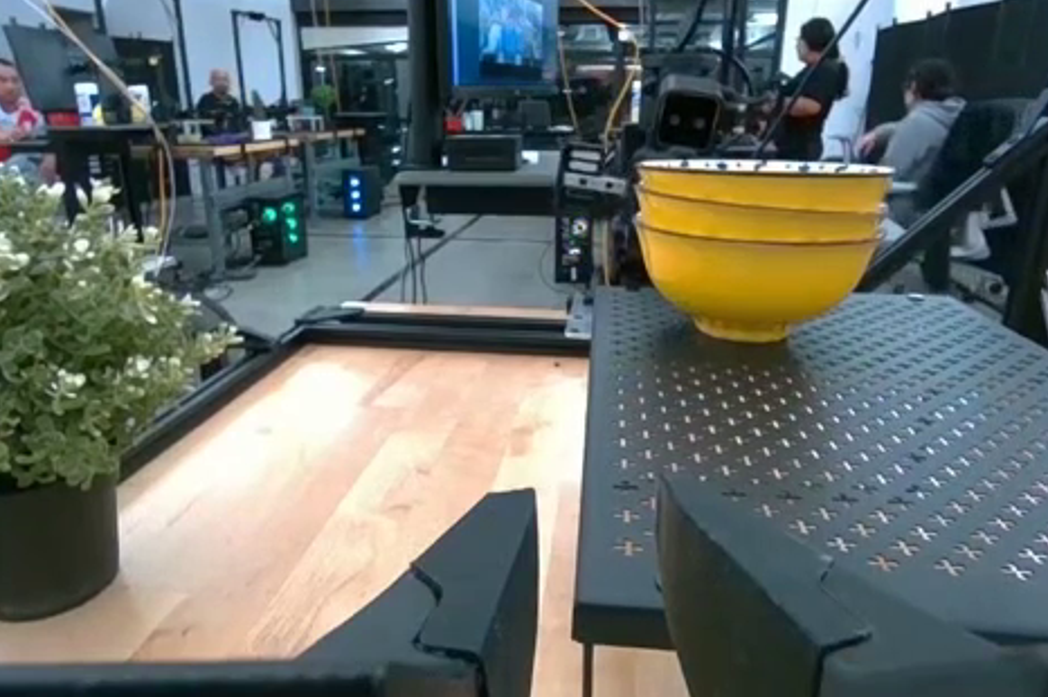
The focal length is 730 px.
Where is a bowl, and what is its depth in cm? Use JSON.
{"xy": [752, 286], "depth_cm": 32.7}
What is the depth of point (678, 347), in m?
0.357
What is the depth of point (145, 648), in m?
0.360
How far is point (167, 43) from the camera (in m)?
3.601
